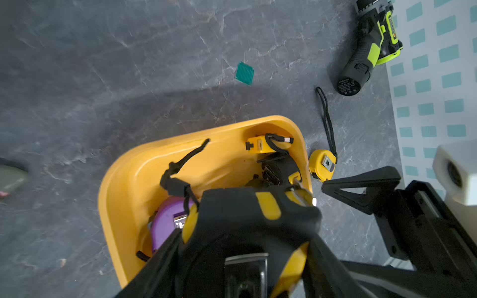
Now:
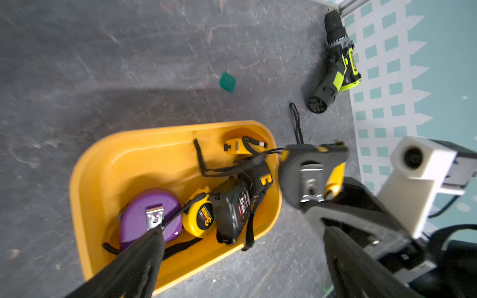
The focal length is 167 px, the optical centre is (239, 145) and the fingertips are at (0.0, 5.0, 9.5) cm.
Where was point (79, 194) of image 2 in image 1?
[107, 209]
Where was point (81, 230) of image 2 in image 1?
[112, 243]
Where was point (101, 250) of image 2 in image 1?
[135, 259]
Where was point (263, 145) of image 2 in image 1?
[289, 141]
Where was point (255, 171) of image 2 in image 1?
[282, 169]
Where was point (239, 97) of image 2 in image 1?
[259, 88]
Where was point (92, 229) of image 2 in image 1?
[124, 240]
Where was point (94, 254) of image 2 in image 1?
[128, 263]
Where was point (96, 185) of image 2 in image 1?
[124, 195]
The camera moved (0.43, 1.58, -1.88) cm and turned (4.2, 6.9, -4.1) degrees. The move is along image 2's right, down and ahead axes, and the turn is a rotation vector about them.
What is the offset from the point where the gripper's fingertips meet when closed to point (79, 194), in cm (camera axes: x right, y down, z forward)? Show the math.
Match in image 1: (107, 209)
Lens distortion: small
With the camera's turn undone = (107, 209) rotated by (-4.2, -6.9, 4.1) degrees = (60, 220)
Shift in y = 220 - 194 = 26 px
Pixels from centre = 220 - 145 = 75 px
Depth = (focal length * move down - pixels from centre * move ahead) / shift = (167 * 1.58 - 75 * (-1.88)) / 26 = (263.86 - (-141)) / 26 = 404.86 / 26 = 15.6 cm
Right of the camera ~ -15.1 cm
Down from the camera ~ 4.3 cm
Offset = (right, down, depth) - fingertips = (-15.1, 4.3, 15.6) - (0.0, 5.0, 9.5) = (-15.1, -0.7, 6.1) cm
Between the fingers? no
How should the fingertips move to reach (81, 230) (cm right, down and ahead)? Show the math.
Match in image 1: (112, 243)
Lens distortion: small
With the camera's turn undone = (112, 243) rotated by (-4.2, -6.9, 4.1) degrees = (60, 261)
Shift in y = 261 - 230 = 31 px
Pixels from centre = 261 - 145 = 116 px
Depth = (focal length * move down - pixels from centre * move ahead) / shift = (167 * 1.58 - 116 * (-1.88)) / 31 = (263.86 - (-218.08)) / 31 = 481.94 / 31 = 15.5 cm
Right of the camera ~ -14.8 cm
Down from the camera ~ 7.4 cm
Offset = (right, down, depth) - fingertips = (-14.8, 7.4, 15.5) - (0.0, 5.0, 9.5) = (-14.8, 2.4, 6.0) cm
Between the fingers? no
